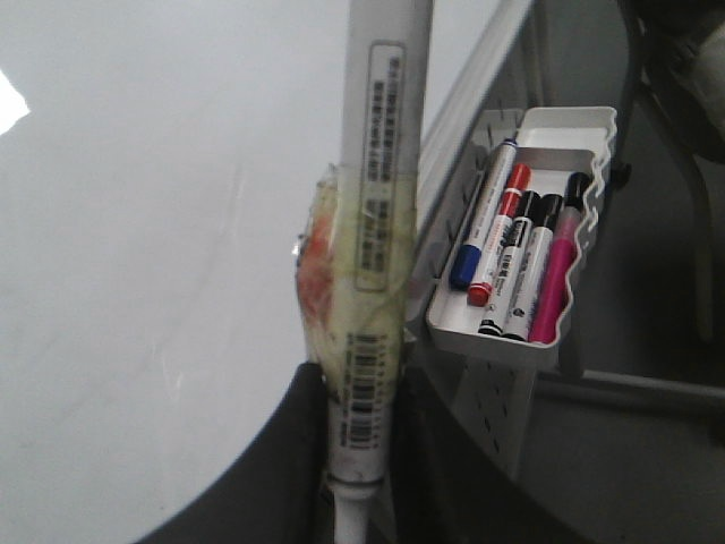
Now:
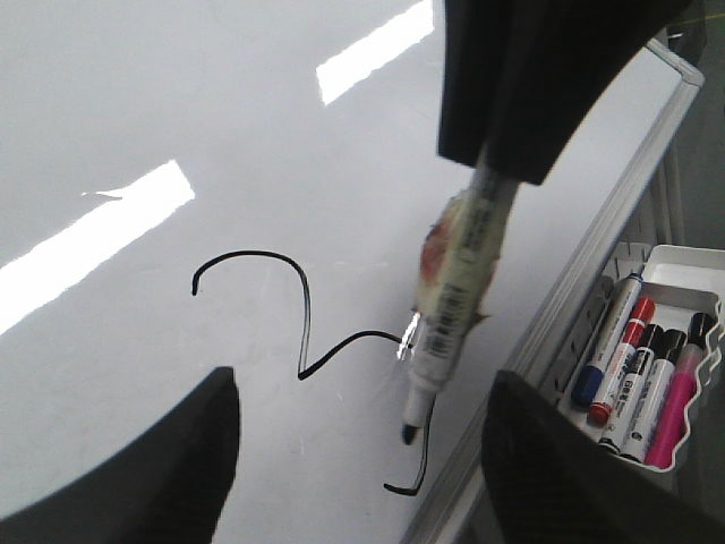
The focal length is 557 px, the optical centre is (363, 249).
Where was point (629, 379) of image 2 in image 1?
[507, 252]
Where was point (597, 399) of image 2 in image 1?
[476, 279]
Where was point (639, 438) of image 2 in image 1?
[521, 314]
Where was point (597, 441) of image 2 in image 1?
[478, 326]
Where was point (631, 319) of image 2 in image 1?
[507, 188]
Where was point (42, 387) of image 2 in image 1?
out of view
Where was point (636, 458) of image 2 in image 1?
[519, 336]
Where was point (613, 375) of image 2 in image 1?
[491, 251]
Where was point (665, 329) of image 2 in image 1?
[542, 194]
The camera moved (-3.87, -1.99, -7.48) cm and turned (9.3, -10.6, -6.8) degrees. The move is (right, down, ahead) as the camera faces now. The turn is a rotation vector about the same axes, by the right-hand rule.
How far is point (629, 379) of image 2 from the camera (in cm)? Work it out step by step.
In image 1: (507, 252)
Lens distortion: small
Corrected for the turn = (507, 252) rotated by (-9.3, 10.6, 6.8) degrees = (620, 372)
Shift in x = 620 - 629 = -9 px, too small to triangulate
Depth: about 44.1 cm
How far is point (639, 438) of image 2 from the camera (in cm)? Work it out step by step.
In image 1: (521, 314)
Lens distortion: small
Corrected for the turn = (521, 314) rotated by (-9.3, 10.6, 6.8) degrees = (633, 444)
Shift in x = 633 - 639 = -6 px, too small to triangulate
Depth: about 39.8 cm
